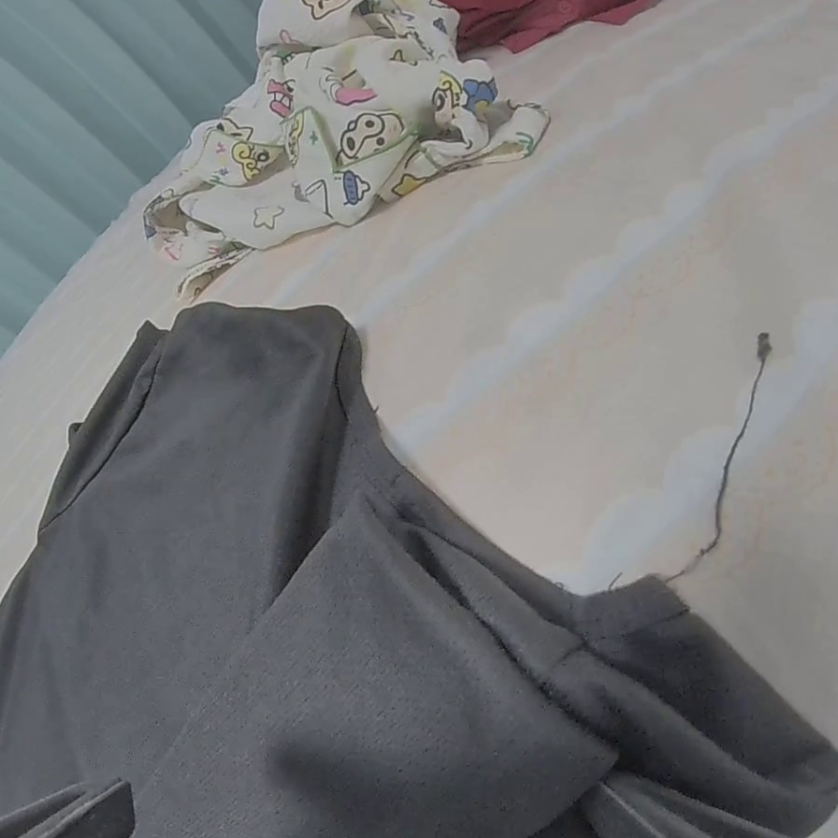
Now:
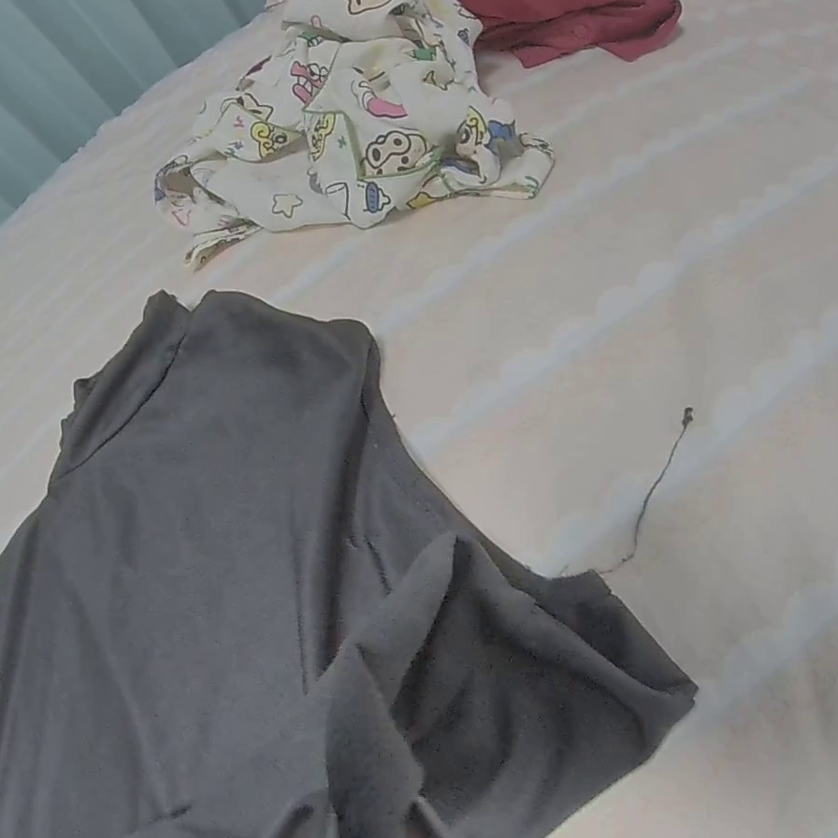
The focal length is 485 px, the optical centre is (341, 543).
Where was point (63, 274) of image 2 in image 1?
[84, 333]
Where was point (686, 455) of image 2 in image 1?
[774, 395]
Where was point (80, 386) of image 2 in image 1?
[73, 430]
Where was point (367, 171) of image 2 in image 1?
[343, 162]
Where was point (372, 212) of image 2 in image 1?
[354, 204]
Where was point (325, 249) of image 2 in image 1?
[310, 254]
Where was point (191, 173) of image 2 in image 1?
[179, 206]
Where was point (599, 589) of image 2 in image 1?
[666, 606]
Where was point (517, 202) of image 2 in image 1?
[512, 163]
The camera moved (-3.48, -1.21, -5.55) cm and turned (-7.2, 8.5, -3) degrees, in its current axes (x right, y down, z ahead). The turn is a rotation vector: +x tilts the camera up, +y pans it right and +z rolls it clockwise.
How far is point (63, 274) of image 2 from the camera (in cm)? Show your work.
Match in image 1: (84, 333)
Lens distortion: too large to triangulate
Depth: about 49.7 cm
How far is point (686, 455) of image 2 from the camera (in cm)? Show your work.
Match in image 1: (774, 395)
Lens distortion: too large to triangulate
Depth: about 16.7 cm
